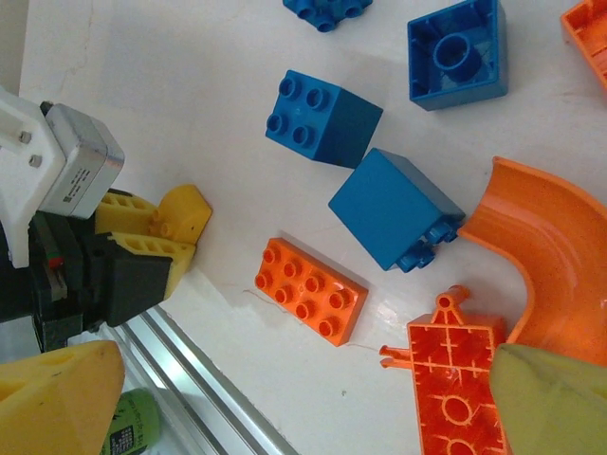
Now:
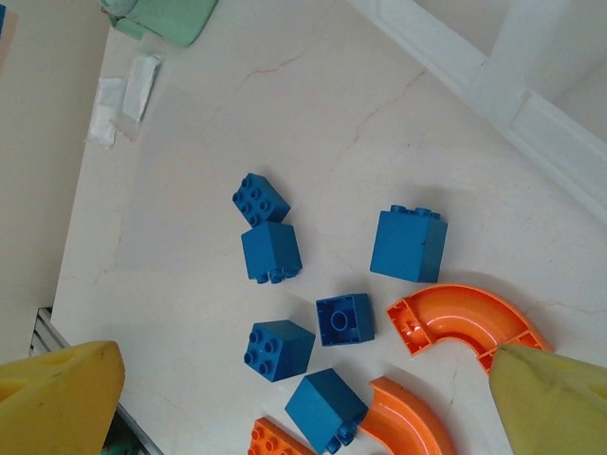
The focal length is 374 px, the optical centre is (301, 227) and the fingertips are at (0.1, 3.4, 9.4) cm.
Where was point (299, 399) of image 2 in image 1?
[358, 183]
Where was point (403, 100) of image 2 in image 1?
out of view
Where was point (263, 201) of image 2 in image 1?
out of view
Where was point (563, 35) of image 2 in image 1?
out of view
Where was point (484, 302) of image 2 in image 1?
out of view
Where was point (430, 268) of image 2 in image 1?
out of view
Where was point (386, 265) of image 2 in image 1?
out of view
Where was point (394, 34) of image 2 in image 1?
out of view
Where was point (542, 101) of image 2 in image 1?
out of view
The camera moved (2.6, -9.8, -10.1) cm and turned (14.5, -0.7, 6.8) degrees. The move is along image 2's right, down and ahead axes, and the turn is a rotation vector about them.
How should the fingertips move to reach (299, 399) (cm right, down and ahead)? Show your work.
In image 1: (358, 183)
Lens distortion: small
Without the rotation = (358, 183) rotated by (-14.5, 0.7, -6.8) degrees = (363, 271)
Shift in y = 271 - 399 = -128 px
Pixels from centre = 271 - 227 = 44 px
Depth = (focal length * move down - pixels from centre * move ahead) / shift = (374 * (-9.8) - 44 * (-10.1)) / (-128) = (-3665.2 - (-444.4)) / (-128) = -3220.8 / (-128) = 25.2 cm
Right of the camera = (x - centre x) * depth / focal length = (299 - 301) * 25.2 / 374 = -0.1 cm
Down from the camera = (y - centre y) * depth / focal length = (399 - 227) * 25.2 / 374 = 11.6 cm
From the fingertips = (right, down, depth) - fingertips = (-0.1, 11.6, 25.2) - (0.1, 3.4, 9.4) = (-0.2, 8.2, 15.8) cm
Would closing now pinch that exact spot? no
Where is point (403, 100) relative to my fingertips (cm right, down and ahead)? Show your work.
In image 1: out of view, so can't triangulate
Depth by eye: about 26.3 cm
Right of the camera = (x - centre x) * depth / focal length = (403 - 301) * 26.3 / 374 = 7.2 cm
Down from the camera = (y - centre y) * depth / focal length = (100 - 227) * 26.3 / 374 = -8.9 cm
From the fingertips = (right, down, depth) - fingertips = (7.2, -8.9, 26.3) - (0.1, 3.4, 9.4) = (7.1, -12.3, 16.9) cm
Would closing now pinch that exact spot? no
